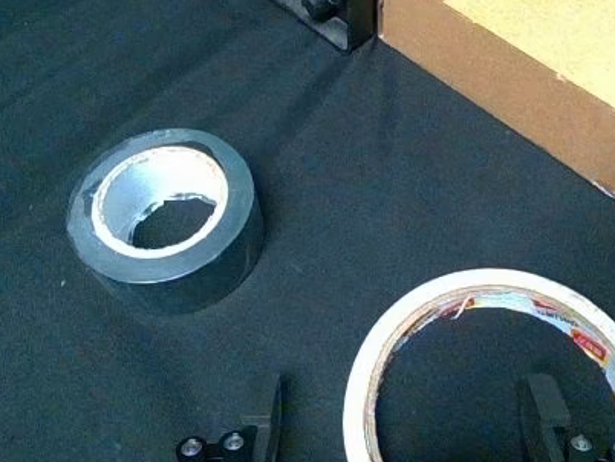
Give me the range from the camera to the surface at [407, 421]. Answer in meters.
0.178 m.
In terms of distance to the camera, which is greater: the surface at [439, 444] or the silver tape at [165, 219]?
The silver tape at [165, 219].
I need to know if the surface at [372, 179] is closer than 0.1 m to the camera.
Nope.
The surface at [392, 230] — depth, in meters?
0.212 m.
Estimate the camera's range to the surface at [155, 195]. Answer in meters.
0.220 m.
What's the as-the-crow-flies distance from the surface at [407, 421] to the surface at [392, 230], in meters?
0.066 m.
